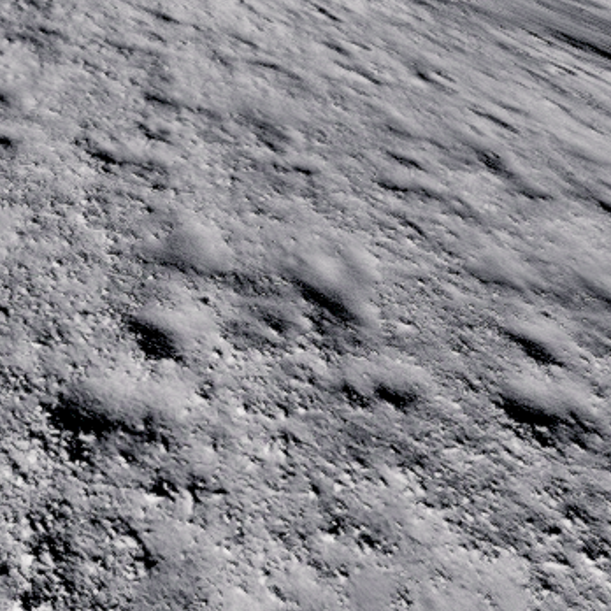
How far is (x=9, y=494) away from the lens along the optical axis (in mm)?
3826

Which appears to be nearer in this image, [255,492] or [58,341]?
[255,492]

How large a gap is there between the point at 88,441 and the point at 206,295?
1.99m

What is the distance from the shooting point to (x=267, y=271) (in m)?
6.30

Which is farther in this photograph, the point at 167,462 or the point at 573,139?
the point at 573,139

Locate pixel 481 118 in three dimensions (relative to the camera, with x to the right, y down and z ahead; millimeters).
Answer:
(3606, -3900, 11748)

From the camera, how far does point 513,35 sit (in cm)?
1855

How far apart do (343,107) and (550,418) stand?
6899mm

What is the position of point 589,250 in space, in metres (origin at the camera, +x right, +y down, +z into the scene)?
(4.11, -0.84, 8.52)

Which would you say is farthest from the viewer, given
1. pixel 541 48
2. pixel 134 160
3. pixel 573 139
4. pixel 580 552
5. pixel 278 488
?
pixel 541 48

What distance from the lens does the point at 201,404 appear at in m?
4.77

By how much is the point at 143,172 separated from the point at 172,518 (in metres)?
4.69

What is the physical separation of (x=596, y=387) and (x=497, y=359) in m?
1.07

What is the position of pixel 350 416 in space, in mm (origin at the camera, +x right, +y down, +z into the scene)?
(377, 975, 5079)

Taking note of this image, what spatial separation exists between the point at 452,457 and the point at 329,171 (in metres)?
4.84

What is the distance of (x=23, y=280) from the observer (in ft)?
17.4

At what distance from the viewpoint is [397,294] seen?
658 centimetres

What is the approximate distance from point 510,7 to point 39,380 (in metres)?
24.5

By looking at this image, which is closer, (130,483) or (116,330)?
(130,483)

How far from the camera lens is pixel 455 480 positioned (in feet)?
16.0

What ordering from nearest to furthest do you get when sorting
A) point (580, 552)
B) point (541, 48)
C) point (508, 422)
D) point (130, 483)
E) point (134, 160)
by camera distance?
1. point (130, 483)
2. point (580, 552)
3. point (508, 422)
4. point (134, 160)
5. point (541, 48)

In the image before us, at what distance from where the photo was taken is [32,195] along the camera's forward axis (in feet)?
20.6

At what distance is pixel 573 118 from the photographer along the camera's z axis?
43.8 ft
